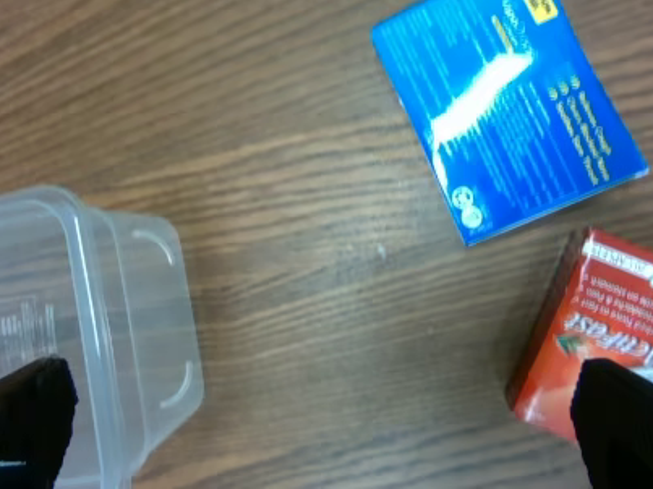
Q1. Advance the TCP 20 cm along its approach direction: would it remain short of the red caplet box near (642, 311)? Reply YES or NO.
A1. NO

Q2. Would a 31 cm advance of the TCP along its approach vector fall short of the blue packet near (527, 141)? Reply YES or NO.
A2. NO

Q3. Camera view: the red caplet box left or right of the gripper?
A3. right

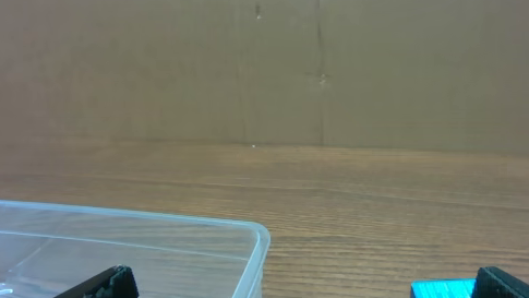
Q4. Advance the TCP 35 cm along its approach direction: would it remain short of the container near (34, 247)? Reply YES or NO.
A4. NO

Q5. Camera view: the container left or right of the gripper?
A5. left

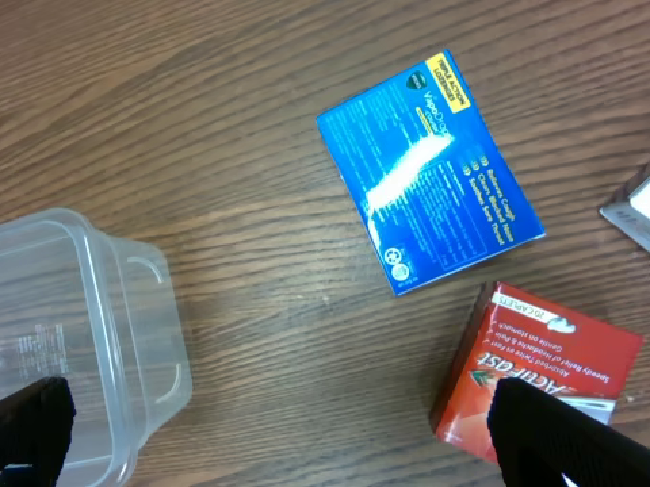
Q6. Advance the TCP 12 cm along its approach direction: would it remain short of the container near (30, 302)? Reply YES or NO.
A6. YES

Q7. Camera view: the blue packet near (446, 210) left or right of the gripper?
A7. right

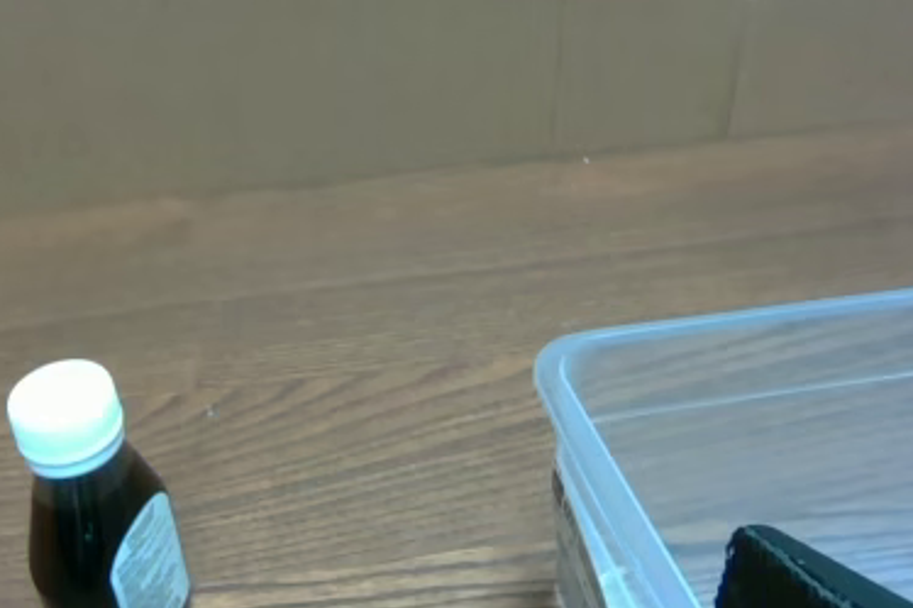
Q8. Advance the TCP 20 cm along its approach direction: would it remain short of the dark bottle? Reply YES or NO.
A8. NO

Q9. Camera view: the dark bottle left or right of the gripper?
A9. left

